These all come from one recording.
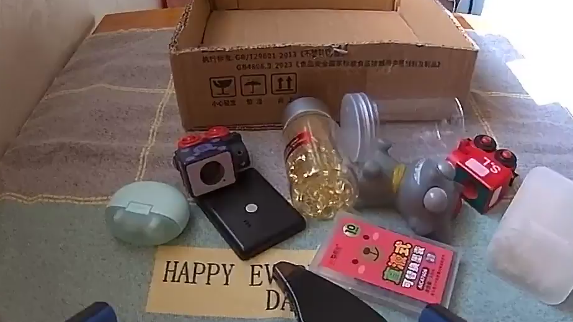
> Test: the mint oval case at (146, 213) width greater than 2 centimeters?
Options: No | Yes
Yes
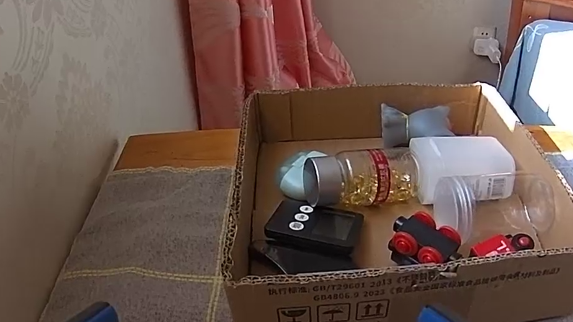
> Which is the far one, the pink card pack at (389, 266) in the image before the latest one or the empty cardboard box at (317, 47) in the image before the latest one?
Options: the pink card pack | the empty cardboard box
the empty cardboard box
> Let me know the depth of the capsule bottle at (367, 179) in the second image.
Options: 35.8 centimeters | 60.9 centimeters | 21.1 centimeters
35.8 centimeters
